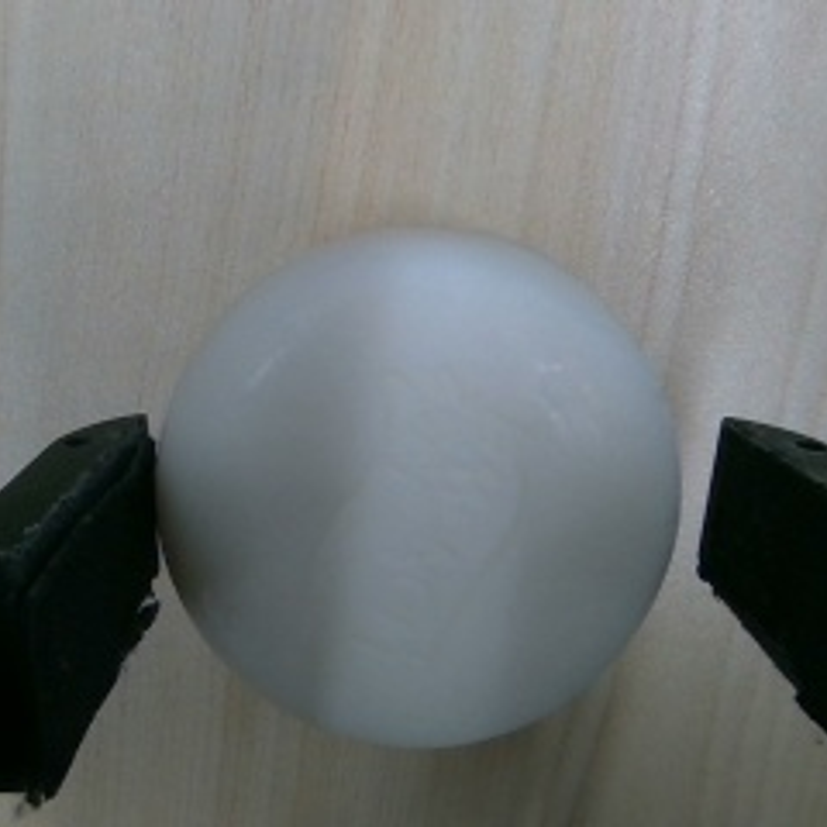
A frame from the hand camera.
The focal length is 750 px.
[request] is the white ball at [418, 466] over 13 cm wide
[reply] no
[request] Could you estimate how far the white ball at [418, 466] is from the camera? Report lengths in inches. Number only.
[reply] 3.3
